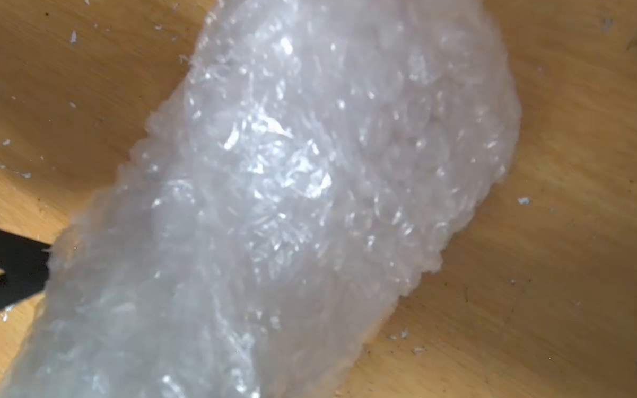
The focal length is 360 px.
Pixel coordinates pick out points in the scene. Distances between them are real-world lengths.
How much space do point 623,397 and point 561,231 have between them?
0.062 meters

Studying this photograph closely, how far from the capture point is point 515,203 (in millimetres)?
170

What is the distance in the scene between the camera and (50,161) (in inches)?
7.01

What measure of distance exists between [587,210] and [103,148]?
0.741 feet

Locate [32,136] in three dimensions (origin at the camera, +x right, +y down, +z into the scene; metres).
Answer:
(-0.165, -0.034, 0.181)

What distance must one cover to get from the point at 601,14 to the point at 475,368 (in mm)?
149

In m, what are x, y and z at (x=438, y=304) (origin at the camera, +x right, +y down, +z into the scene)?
(0.050, 0.043, 0.164)

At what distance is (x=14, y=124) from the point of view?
0.182 meters

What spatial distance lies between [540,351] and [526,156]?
7.5cm

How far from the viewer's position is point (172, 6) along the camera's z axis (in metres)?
0.189

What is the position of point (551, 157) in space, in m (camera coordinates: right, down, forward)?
(0.094, -0.015, 0.173)

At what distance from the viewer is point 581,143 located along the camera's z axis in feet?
0.569

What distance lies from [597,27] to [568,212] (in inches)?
2.94

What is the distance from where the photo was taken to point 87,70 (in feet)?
0.609

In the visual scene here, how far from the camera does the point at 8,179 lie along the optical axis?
0.177 m

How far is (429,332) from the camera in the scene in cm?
16.3

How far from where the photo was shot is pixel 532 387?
0.523ft

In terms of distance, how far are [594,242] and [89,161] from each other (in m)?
0.237
